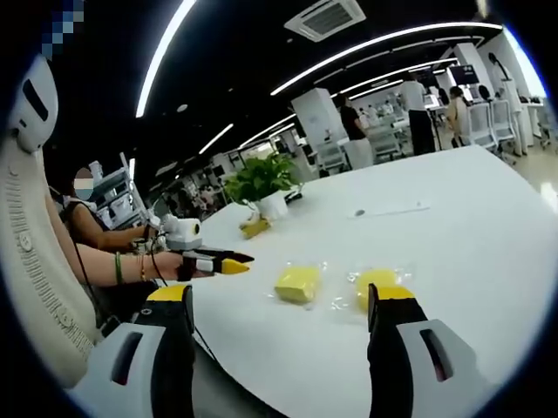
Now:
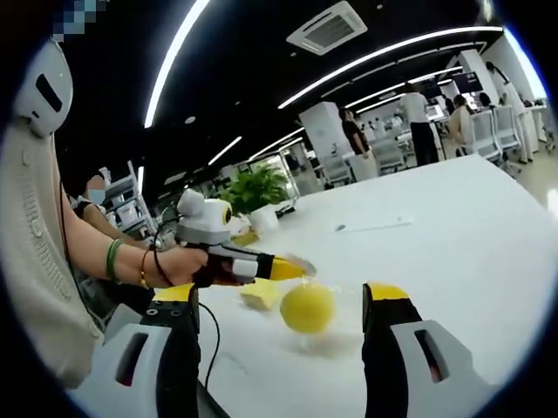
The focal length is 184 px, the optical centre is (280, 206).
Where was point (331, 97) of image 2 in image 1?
[324, 83]
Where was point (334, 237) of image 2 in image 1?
[349, 222]
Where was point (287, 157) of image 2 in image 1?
[277, 144]
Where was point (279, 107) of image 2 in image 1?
[271, 94]
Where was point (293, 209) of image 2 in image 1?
[300, 195]
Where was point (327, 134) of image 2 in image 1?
[320, 120]
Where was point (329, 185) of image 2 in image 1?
[324, 171]
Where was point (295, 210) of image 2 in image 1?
[302, 196]
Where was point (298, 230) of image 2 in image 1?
[312, 216]
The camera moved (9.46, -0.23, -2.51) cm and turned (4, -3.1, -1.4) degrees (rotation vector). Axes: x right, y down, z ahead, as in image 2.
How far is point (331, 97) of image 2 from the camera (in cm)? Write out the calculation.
Same point in image 1: (324, 83)
Lens distortion: too large to triangulate
Depth ≈ 506.2 cm
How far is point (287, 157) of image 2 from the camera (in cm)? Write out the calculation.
Same point in image 1: (277, 144)
Lens distortion: small
Corrected for the turn = (277, 144) rotated by (-4, 3.1, 1.4) degrees = (288, 158)
Disparity in x = 288 - 287 = 1 px, too small to triangulate
Depth ≈ 542.3 cm
